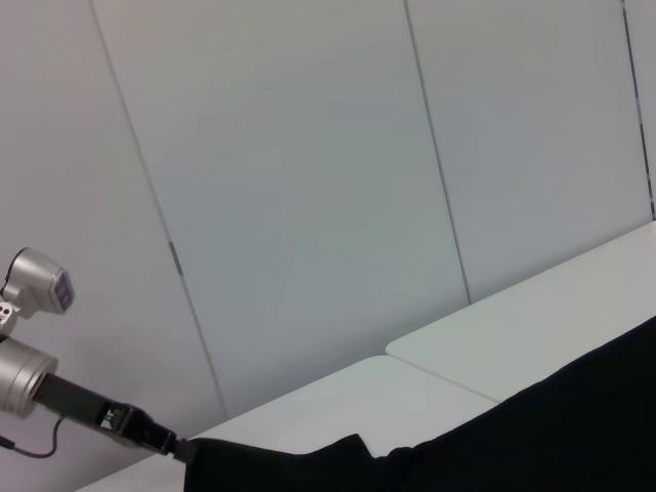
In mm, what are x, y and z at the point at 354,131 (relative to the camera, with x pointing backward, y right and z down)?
(-851, 27, -159)

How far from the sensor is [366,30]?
834 mm

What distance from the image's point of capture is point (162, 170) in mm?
762

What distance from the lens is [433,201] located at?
917mm

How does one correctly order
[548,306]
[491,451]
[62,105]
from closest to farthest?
[491,451] → [62,105] → [548,306]

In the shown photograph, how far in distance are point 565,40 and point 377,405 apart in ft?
2.080

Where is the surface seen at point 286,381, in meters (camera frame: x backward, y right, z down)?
(-0.865, -0.066, 0.187)

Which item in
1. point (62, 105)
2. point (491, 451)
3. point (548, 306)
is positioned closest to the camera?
point (491, 451)

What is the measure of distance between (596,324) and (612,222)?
364 millimetres

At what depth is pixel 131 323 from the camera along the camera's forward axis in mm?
776

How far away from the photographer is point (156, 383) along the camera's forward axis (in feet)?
2.621

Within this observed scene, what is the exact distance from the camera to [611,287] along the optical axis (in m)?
0.855

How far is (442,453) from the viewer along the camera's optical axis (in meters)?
0.571

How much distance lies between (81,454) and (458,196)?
618mm

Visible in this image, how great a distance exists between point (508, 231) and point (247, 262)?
422 mm

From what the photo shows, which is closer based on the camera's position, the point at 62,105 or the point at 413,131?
the point at 62,105

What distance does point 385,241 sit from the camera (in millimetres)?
896

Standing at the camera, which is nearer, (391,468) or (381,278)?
(391,468)

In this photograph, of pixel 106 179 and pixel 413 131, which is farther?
pixel 413 131

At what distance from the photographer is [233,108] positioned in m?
0.783

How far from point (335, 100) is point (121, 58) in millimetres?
272

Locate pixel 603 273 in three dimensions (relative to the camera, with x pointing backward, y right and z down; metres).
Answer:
(-0.916, 0.393, 0.037)

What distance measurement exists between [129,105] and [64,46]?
0.091 meters
